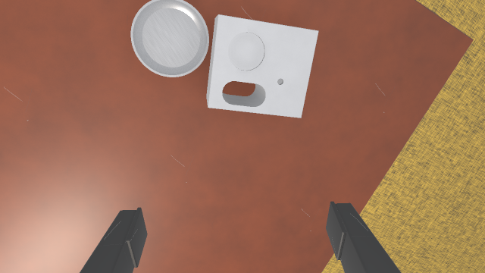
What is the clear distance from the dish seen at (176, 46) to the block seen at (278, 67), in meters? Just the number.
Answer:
0.005
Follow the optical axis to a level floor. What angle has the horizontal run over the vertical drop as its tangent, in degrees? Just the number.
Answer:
19
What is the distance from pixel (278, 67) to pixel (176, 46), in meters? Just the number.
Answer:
0.134
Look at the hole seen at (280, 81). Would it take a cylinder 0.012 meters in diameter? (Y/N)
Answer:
N.
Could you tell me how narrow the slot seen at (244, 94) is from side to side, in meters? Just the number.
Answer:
0.027
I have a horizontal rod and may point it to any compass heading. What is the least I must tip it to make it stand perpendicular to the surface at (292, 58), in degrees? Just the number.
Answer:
90
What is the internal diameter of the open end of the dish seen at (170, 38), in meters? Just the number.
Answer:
0.086
